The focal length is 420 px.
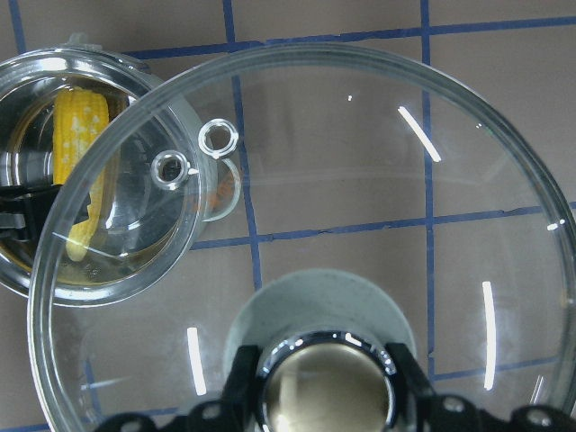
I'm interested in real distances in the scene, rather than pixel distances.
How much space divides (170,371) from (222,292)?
11.0 cm

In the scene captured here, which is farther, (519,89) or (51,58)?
(519,89)

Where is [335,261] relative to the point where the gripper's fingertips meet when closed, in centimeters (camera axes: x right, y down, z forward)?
(4.9, 0.1, 39.4)

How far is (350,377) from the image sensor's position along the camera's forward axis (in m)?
0.125

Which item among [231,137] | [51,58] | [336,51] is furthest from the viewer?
[51,58]

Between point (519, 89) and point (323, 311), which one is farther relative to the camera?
point (519, 89)

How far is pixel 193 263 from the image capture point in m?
0.522

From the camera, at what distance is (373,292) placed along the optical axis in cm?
15.2

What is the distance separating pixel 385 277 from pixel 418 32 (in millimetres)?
311

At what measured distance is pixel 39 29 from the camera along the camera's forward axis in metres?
0.470

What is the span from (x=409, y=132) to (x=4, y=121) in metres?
0.438

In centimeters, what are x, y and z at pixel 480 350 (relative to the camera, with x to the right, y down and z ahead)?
(27.5, 19.1, 60.0)

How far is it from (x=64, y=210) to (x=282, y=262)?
386 millimetres

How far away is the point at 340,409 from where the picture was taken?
0.124 m

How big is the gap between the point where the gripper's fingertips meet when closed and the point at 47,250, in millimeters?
125

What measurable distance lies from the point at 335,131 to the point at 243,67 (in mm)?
341

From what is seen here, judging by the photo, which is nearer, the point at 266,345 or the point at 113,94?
the point at 266,345

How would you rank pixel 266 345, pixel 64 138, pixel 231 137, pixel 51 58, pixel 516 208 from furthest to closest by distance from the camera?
pixel 516 208, pixel 64 138, pixel 51 58, pixel 231 137, pixel 266 345

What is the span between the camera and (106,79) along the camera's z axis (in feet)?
1.241

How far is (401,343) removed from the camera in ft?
0.488

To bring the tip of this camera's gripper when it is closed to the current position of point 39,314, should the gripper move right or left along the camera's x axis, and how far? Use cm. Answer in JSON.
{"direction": "left", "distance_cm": 12.0}

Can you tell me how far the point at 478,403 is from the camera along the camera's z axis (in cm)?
57.4

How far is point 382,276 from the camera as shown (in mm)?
564

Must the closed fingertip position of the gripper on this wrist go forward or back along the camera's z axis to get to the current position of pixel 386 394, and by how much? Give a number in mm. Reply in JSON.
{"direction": "back", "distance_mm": 36}

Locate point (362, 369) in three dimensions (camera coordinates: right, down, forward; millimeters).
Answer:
(22, 45, 125)

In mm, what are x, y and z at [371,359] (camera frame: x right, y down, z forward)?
(25, 43, 125)

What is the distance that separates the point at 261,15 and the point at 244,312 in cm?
42.9
